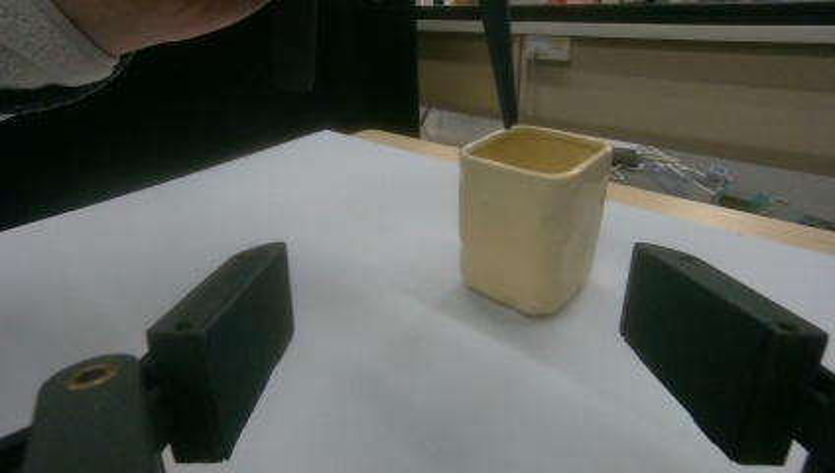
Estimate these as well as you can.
will need to grip the cream square cup, how wide is it
(in centimeters) Round it. Number only. 10
How far off is the cream square cup from whoever took this picture (centimeters)? Round it. Number only. 25
